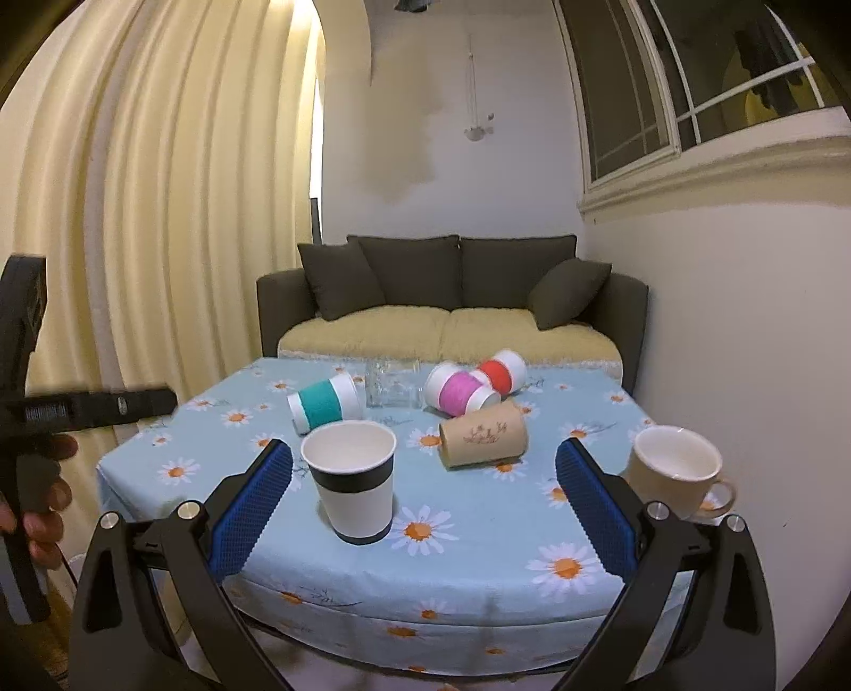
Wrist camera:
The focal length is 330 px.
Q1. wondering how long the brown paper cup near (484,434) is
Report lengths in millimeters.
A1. 96 millimeters

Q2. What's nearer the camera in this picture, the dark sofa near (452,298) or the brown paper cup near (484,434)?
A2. The brown paper cup

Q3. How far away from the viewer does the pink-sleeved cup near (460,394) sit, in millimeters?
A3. 436 millimeters

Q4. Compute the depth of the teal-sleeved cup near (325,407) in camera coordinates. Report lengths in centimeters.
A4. 41.2 centimeters

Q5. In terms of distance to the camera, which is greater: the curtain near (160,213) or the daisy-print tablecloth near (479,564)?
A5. The curtain

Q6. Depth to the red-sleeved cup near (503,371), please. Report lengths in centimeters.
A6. 50.1 centimeters

